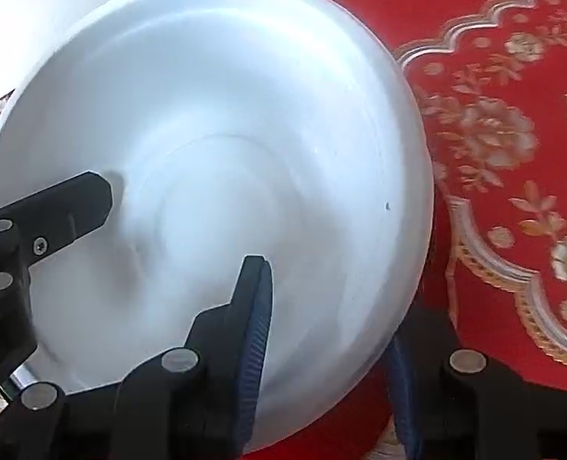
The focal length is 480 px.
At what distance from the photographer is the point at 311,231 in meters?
0.140

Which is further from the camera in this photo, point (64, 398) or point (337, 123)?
point (337, 123)

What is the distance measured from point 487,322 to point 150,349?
0.457 ft

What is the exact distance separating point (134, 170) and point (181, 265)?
37 millimetres

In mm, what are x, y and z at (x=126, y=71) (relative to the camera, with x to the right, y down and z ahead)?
(-52, -50, 144)

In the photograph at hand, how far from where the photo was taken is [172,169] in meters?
0.157

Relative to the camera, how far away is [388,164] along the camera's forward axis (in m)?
0.103

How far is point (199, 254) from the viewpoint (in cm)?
15.3

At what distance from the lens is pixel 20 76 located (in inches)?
58.14

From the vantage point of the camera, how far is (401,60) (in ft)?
0.892

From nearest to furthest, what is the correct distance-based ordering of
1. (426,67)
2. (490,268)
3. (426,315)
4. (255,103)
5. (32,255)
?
(426,315)
(32,255)
(255,103)
(490,268)
(426,67)

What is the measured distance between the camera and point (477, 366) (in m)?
0.078

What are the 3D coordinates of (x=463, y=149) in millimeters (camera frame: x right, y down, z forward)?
(95, -41, 236)

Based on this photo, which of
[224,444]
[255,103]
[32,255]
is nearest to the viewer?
[224,444]

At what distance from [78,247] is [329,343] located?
0.302 ft

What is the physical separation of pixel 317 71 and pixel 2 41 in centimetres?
204.1

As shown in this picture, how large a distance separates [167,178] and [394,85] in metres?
0.084

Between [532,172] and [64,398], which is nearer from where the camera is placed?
[64,398]

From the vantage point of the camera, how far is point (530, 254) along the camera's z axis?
204mm

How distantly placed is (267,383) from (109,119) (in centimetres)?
10.0

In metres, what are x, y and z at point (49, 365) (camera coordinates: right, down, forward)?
(-0.068, 0.042, 0.125)

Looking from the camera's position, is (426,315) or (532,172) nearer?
(426,315)

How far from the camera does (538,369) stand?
0.591ft
